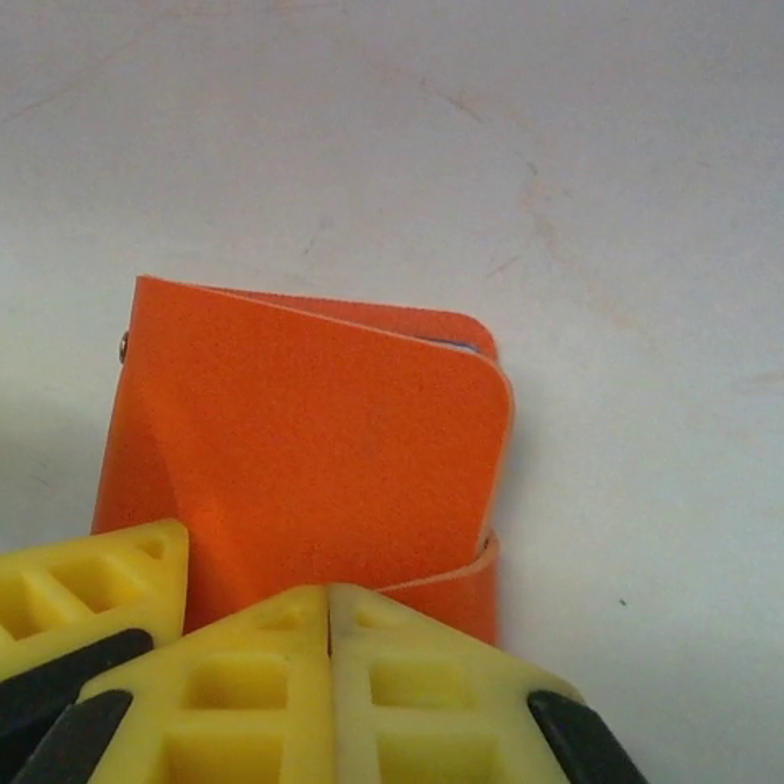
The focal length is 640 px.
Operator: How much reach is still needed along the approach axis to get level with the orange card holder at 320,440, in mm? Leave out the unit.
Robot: 21
